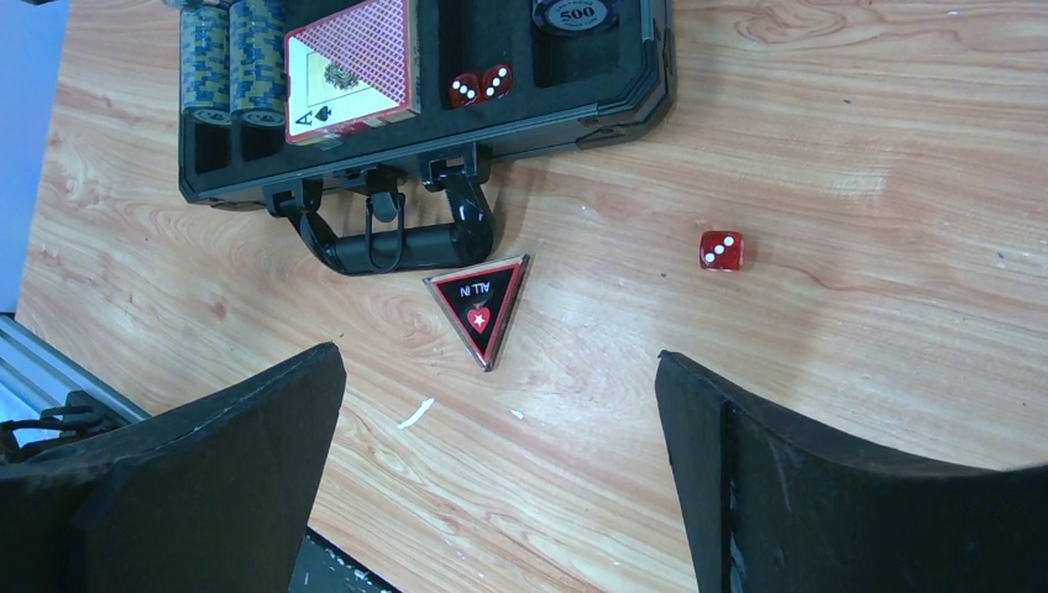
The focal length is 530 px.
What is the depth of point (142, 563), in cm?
7.1
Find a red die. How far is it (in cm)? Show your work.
Pixel: (722, 241)
Opposite edges: (700, 250), (743, 250)
Size in pixels = 743 - 700 = 43 px
Real size ≈ 1.8 cm
Depth = focal length × real size / size in pixels = 530 × 1.8 / 43 = 22.2 cm
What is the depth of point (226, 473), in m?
0.091
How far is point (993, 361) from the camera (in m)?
0.205
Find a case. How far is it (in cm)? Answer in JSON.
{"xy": [591, 98], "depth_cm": 23.1}
